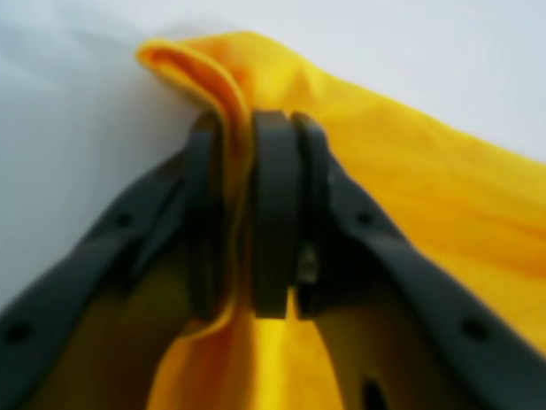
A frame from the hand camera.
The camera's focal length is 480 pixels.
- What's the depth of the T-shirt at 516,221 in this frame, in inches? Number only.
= 5.9
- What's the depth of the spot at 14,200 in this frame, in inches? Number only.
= 5.0
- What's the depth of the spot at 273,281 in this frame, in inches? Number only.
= 3.8
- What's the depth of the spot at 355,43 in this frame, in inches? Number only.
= 6.0
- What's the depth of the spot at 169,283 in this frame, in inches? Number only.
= 3.6
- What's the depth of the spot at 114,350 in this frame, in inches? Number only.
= 3.0
